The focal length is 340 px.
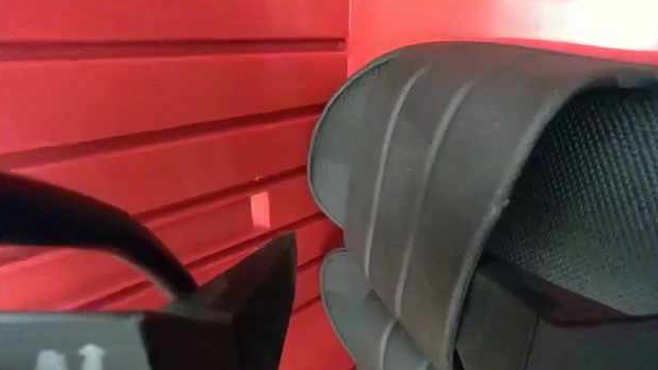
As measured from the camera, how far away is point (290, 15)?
0.146 m

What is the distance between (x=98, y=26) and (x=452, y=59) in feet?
0.354

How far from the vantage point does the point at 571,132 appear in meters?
0.102

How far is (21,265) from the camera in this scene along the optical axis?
4.41 inches

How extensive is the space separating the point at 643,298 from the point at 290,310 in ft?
0.346

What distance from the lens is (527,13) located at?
11.0cm

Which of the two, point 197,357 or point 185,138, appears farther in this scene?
point 185,138

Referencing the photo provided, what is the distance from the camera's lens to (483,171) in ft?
0.249

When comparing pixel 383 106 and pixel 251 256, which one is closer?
pixel 251 256

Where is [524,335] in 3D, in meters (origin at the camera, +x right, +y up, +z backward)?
(0.036, -0.027, -0.061)

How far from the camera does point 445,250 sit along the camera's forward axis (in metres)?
0.089

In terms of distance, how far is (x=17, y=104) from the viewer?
10.0 centimetres

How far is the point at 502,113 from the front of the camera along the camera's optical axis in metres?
0.075

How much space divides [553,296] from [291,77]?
0.428 feet

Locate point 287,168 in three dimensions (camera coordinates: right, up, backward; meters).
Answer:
(-0.020, 0.008, -0.169)

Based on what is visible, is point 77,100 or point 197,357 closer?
point 197,357

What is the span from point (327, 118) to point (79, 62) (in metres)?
0.091
